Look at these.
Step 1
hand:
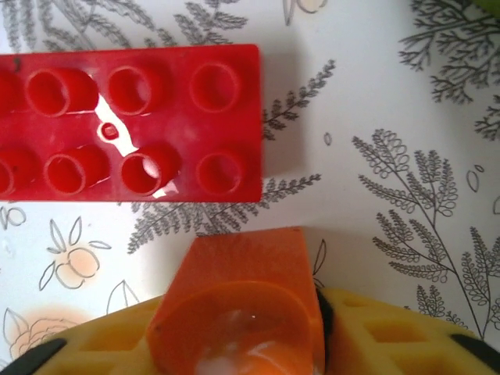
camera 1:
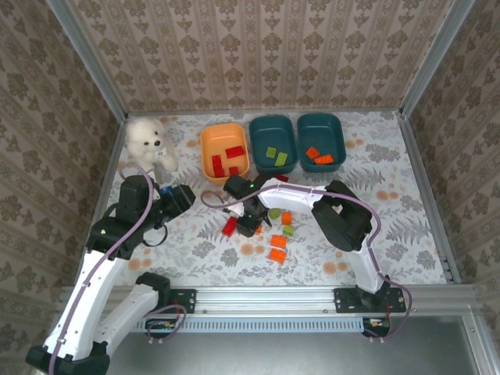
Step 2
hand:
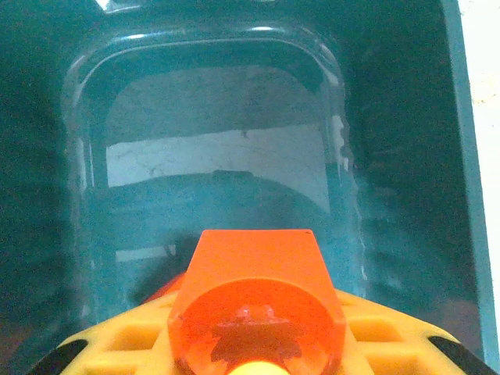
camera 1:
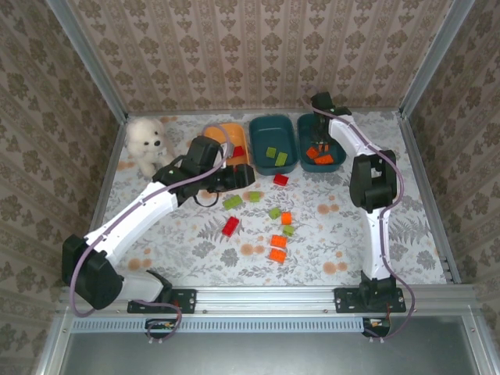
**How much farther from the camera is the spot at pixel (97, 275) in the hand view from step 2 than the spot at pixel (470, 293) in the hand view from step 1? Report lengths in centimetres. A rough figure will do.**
5 cm

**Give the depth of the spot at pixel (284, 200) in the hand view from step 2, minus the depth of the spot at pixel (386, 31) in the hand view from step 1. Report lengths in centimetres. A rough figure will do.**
8 cm

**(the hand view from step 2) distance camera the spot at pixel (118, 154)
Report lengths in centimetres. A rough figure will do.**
around 14 cm

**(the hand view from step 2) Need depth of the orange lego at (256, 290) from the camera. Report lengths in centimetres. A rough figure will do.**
around 6 cm

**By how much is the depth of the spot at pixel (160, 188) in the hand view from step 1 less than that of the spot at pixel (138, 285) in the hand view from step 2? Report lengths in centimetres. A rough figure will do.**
8 cm

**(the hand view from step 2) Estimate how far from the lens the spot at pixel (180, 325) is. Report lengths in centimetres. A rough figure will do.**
around 6 cm

